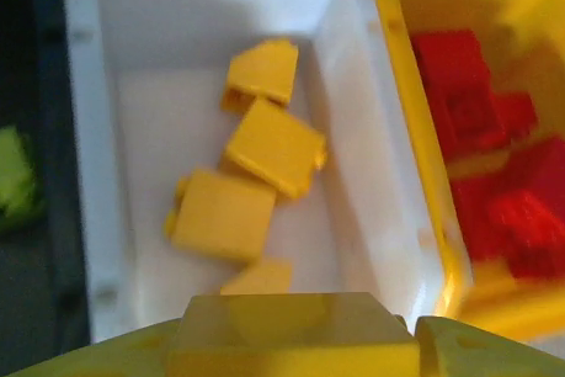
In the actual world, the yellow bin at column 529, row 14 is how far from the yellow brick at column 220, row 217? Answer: That's roughly 19.6 centimetres.
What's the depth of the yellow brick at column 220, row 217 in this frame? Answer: 20.5 centimetres from the camera.
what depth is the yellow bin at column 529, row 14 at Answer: The yellow bin at column 529, row 14 sits about 25.6 centimetres away.
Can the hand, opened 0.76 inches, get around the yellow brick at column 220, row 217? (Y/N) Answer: N.
